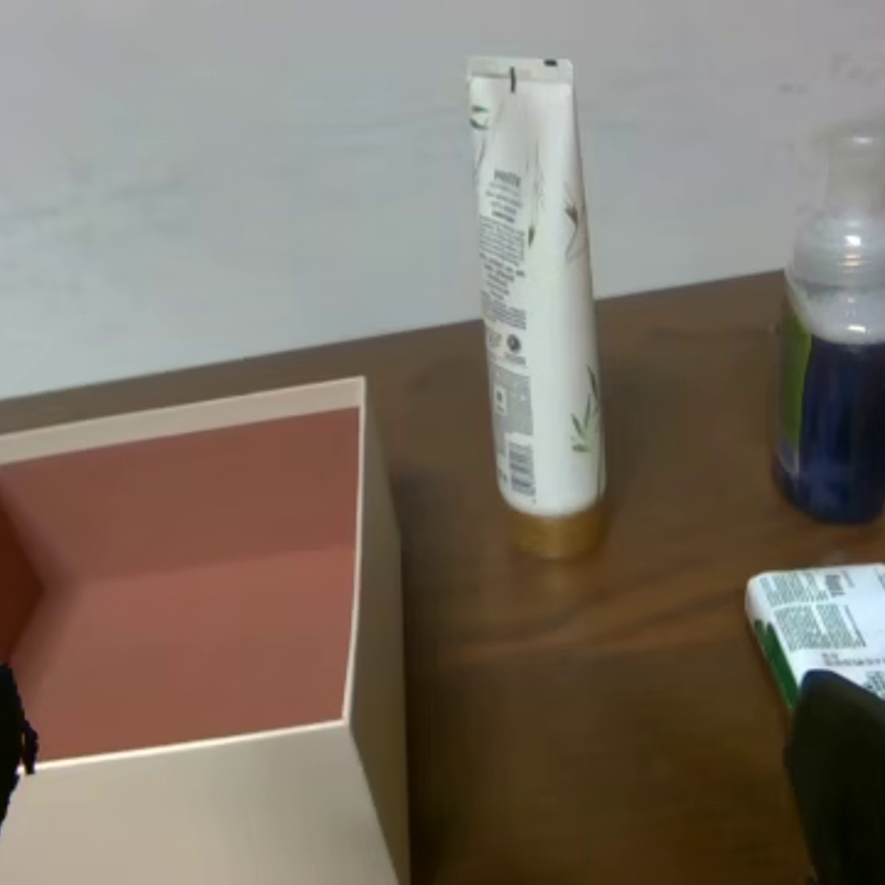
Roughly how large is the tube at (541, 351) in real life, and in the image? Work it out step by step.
Real size ~ 20.7 cm
Endpoints: (518, 59), (558, 556)
Apparent size = sqrt((558 - 518)**2 + (556 - 59)**2) = 499 px
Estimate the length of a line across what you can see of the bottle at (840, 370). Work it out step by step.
Real size ~ 16.2 cm
Endpoints: (819, 520), (874, 133)
Apparent size = sqrt((874 - 819)**2 + (520 - 133)**2) = 391 px
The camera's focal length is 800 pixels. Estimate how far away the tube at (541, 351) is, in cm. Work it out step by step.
Depth = focal length * real size / apparent size = 800 * 20.7 / 499 = 33.2 cm
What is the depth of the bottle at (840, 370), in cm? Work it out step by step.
Depth = focal length * real size / apparent size = 800 * 16.2 / 391 = 33.1 cm
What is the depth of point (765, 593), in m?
0.29
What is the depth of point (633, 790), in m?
0.26
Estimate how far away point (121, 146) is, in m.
0.54
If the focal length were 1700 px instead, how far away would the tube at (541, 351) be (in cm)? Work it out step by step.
Depth = focal length * real size / apparent size = 1700 * 20.7 / 499 = 70.5 cm
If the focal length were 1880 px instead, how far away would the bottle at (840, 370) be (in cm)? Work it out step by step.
Depth = focal length * real size / apparent size = 1880 * 16.2 / 391 = 77.9 cm
